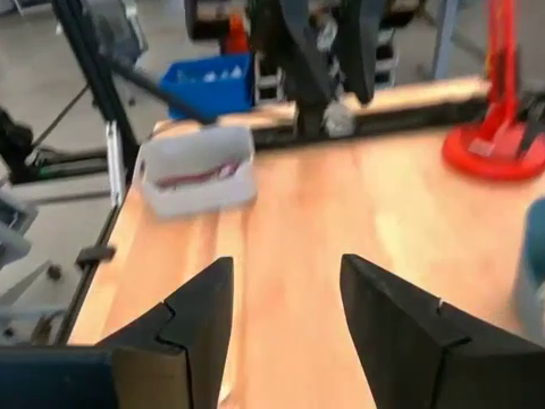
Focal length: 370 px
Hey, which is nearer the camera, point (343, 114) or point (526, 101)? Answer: point (526, 101)
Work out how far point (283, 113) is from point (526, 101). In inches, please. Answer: Approximately 17.2 inches.
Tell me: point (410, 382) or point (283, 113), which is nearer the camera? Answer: Point (410, 382) sits closer.
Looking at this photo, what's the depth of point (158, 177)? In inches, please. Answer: The depth is 25.7 inches.
